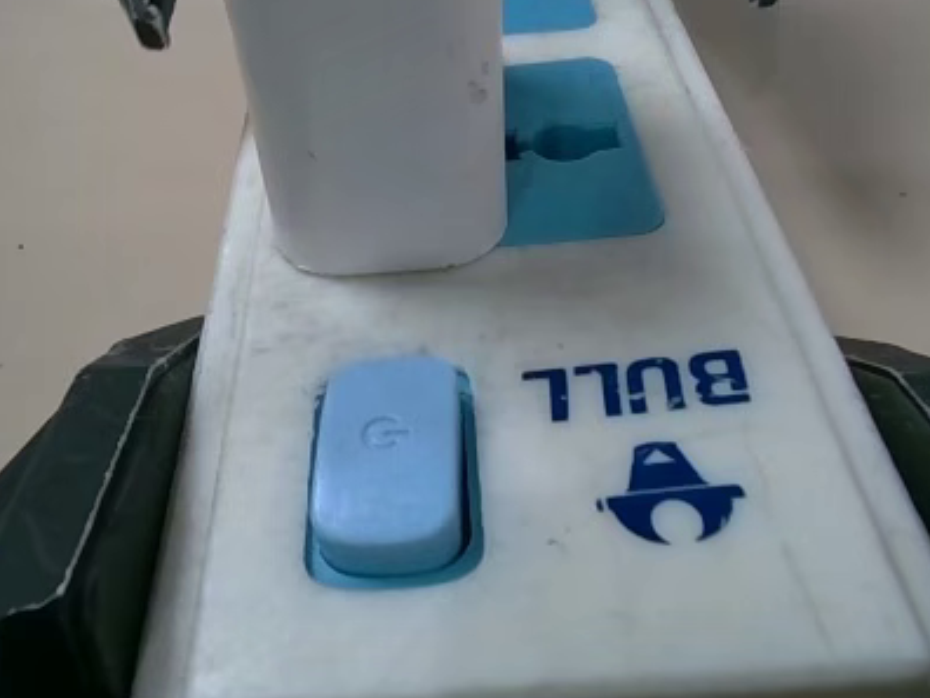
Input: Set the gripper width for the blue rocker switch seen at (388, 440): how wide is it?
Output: 11 millimeters
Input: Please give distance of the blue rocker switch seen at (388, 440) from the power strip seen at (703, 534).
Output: 23 millimeters
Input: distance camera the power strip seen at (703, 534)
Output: 65 millimeters
